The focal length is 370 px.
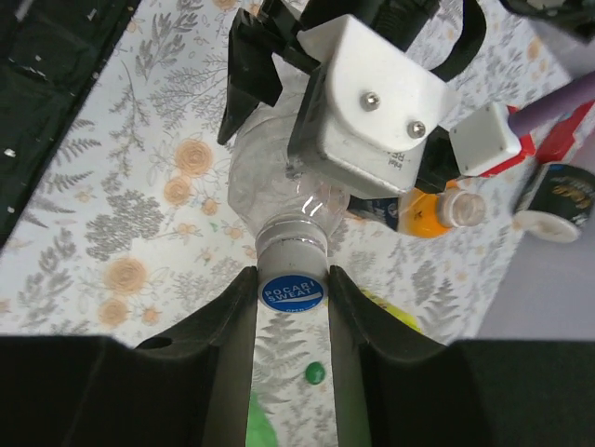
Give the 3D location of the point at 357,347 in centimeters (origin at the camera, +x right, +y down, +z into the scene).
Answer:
(1.2, 2.3, 7.1)

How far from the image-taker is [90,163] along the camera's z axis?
14.10 inches

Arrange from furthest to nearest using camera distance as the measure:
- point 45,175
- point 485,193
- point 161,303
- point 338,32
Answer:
1. point 485,193
2. point 161,303
3. point 45,175
4. point 338,32

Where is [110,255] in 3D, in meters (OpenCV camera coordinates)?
(-0.197, 0.029, 0.380)

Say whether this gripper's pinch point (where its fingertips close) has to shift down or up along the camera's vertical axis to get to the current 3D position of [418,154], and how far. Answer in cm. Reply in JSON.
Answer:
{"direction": "up", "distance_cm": 4.4}

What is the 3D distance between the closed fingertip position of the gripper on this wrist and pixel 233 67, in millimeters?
91

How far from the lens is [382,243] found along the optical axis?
53.5 centimetres

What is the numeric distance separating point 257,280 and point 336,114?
64 mm

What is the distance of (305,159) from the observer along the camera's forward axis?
12.2cm

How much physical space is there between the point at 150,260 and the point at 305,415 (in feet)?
1.055

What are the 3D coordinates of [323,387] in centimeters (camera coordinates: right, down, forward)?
(3.7, 23.5, 53.4)

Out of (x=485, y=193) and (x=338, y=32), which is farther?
(x=485, y=193)

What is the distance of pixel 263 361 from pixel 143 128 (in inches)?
12.64

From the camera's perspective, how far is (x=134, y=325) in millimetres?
403

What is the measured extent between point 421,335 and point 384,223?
0.306 metres

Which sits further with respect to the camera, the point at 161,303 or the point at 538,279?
the point at 538,279

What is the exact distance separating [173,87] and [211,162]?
0.283 feet

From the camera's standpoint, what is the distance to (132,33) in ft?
1.161

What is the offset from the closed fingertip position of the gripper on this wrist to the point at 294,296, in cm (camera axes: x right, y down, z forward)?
(0.0, 0.7, -1.1)

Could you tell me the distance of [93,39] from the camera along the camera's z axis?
1.130ft

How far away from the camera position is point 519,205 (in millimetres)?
644

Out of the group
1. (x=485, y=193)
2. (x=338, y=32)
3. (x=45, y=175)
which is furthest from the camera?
(x=485, y=193)

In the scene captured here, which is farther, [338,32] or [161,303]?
[161,303]

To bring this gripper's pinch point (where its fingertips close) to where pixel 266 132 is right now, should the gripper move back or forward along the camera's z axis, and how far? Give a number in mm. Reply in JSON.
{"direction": "forward", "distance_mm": 30}

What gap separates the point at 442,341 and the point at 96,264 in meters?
0.552

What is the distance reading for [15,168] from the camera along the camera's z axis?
33.6 cm

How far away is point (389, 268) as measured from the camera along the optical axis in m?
0.549
